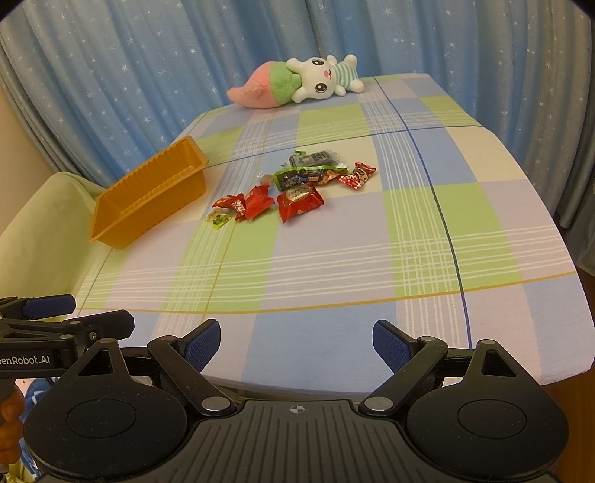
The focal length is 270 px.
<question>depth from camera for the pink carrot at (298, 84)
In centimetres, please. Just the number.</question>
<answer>62.0</answer>
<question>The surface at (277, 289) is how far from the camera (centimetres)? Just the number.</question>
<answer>31.7</answer>
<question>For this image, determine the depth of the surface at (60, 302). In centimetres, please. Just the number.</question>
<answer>18.7</answer>
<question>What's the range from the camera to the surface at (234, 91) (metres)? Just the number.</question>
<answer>0.716</answer>
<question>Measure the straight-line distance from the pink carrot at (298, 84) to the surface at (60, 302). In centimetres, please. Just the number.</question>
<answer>69.0</answer>
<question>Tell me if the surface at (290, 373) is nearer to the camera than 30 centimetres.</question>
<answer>yep</answer>
